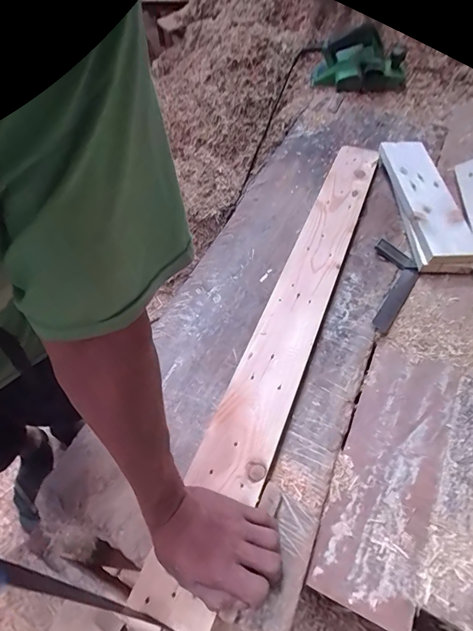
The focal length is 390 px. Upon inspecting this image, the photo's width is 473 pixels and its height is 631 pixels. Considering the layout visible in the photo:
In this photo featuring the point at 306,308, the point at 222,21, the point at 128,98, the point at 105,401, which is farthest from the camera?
the point at 222,21

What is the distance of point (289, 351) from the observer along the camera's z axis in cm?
61.1

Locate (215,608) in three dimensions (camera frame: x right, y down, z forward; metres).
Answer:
(-0.023, 0.313, 0.418)

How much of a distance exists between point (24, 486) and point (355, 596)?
101.5cm

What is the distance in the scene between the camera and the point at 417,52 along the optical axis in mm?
847

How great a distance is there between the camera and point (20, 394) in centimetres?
65.4

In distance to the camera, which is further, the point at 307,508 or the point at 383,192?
the point at 383,192

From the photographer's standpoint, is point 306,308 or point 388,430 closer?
point 388,430

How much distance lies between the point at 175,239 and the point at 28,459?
109.7 cm

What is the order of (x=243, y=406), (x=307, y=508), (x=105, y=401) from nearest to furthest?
(x=105, y=401) → (x=307, y=508) → (x=243, y=406)

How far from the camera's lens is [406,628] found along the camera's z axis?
1.483 ft

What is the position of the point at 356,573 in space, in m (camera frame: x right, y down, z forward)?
(0.149, 0.321, 0.487)

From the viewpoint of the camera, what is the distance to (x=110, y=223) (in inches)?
10.41

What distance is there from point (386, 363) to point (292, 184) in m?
0.421

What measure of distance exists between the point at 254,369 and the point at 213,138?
910mm

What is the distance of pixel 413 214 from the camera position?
73.7 centimetres

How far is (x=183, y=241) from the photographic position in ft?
1.132

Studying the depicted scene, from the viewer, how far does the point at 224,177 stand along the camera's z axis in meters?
1.252

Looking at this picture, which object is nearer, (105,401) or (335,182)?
(105,401)

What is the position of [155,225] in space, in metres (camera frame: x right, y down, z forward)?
(-0.063, -0.070, 0.307)

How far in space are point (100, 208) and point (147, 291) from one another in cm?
9.2

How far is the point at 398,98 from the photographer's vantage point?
866 mm

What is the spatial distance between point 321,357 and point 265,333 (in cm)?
9.8
